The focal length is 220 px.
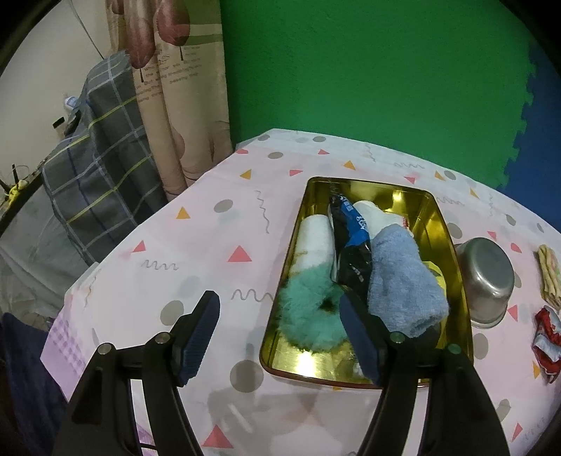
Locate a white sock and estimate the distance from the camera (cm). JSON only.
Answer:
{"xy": [372, 214], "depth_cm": 23.8}

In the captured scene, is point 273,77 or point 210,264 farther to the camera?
point 273,77

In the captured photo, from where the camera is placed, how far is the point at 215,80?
422 mm

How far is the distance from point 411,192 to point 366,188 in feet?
0.21

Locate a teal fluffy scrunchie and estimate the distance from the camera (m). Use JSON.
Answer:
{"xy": [309, 312], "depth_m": 0.165}

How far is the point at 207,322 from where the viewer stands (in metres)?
0.09

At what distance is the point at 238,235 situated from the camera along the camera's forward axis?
0.28 metres

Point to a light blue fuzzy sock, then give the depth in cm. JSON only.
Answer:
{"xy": [403, 284], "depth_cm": 13.3}

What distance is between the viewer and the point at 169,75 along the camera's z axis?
0.963 ft

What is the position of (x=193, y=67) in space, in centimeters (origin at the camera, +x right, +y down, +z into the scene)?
(-18.0, -35.6, 32.0)

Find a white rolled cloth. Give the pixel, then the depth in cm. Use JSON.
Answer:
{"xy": [316, 242], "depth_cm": 22.0}

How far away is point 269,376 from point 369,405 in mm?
95

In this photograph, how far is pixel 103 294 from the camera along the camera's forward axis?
22.7cm

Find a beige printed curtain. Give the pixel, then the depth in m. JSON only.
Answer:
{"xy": [175, 105], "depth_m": 0.346}

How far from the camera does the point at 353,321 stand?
0.301 ft

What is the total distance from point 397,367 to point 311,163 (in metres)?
0.39

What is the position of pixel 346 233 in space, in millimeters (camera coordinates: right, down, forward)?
(64, -4, 199)

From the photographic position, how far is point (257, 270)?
0.24 metres

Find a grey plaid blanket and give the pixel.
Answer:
[95,165]

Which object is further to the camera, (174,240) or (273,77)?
(273,77)

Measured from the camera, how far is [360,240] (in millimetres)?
184

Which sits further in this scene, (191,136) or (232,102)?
(232,102)

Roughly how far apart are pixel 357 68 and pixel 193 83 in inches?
13.87
